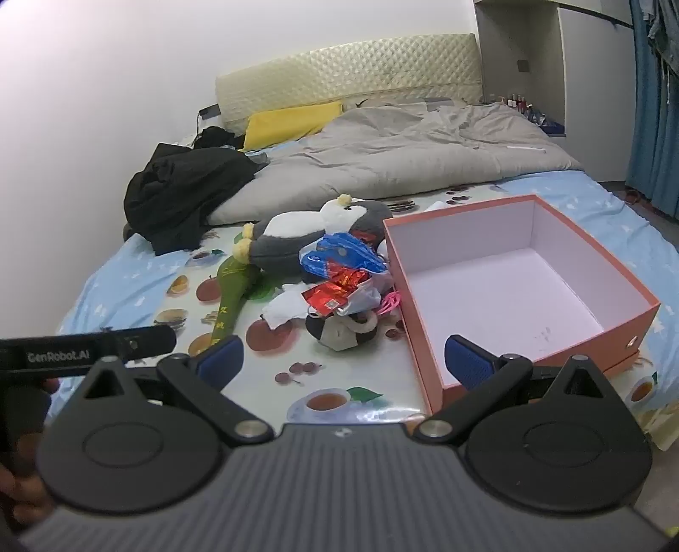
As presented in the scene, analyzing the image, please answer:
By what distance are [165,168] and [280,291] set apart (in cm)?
64.0

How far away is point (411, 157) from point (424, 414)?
0.70 m

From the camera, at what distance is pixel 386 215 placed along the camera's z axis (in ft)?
2.06

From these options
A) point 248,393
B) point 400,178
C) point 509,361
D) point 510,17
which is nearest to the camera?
point 509,361

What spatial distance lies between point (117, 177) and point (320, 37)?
5.224 feet

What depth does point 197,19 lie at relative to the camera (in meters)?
1.60

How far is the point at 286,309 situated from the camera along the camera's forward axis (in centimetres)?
53.2

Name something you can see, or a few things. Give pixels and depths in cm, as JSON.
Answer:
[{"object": "pink box", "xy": [522, 297], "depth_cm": 46.6}]

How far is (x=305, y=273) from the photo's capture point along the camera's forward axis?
0.61 metres

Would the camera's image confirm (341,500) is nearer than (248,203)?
Yes

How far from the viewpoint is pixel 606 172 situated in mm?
1631

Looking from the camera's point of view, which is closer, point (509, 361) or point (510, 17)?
point (509, 361)

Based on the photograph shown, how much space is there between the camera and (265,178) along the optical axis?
1.04 m

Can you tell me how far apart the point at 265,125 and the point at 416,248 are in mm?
1656

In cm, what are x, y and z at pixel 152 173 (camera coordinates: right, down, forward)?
(-63.1, -29.6, 86.5)

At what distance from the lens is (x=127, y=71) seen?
1.46 meters

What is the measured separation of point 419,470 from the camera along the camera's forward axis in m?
0.04

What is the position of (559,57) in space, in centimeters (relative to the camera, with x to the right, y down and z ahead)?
(131.3, -126.4, 127.5)
